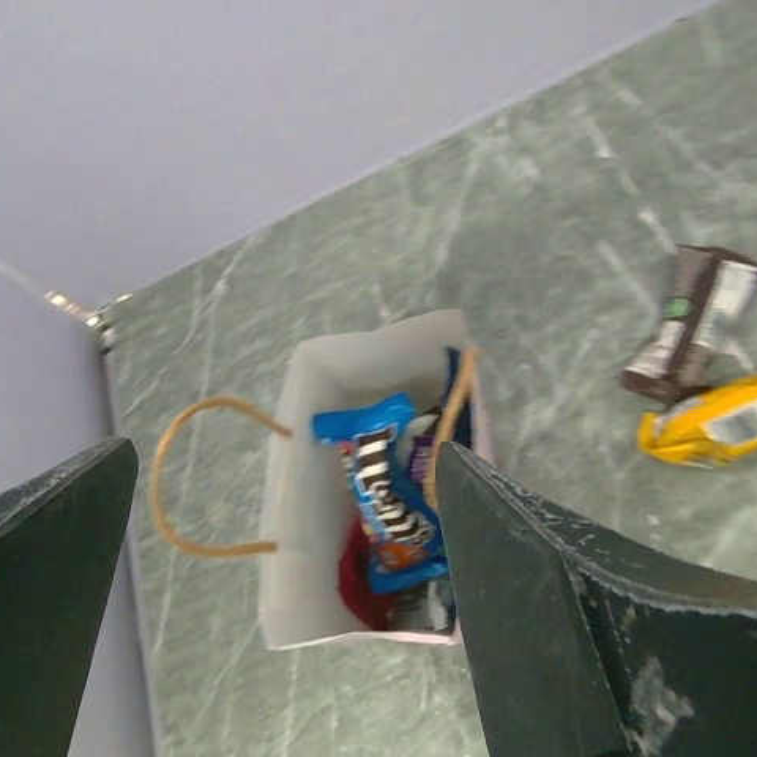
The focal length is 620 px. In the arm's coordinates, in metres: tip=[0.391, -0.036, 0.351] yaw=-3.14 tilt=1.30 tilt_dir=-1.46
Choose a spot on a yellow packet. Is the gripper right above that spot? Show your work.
Yellow packet: pixel (727, 421)
Where the gripper would land: (486, 584)
Gap right in the picture ≈ 0.160 m
Gap up in the picture ≈ 0.088 m
Picture right, in the arm's axes = (cos(yaw), sin(yaw)) = (cos(-3.14), sin(-3.14)) = (-1.000, -0.002)
Picture up, in the arm's axes = (-sin(yaw), cos(yaw)) = (0.002, -1.000)
Move = gap right × picture right + gap up × picture up = 0.160 × (-1.000, -0.002) + 0.088 × (0.002, -1.000) = (-0.160, -0.088) m
Target = tip + move = (0.391, -0.036) + (-0.160, -0.088) = (0.231, -0.124) m
Length of the move = √((-0.160)² + (-0.088)²) = 0.183 m
Lined up (within 0.02 m)? 0.183 ≥ 0.02, so no
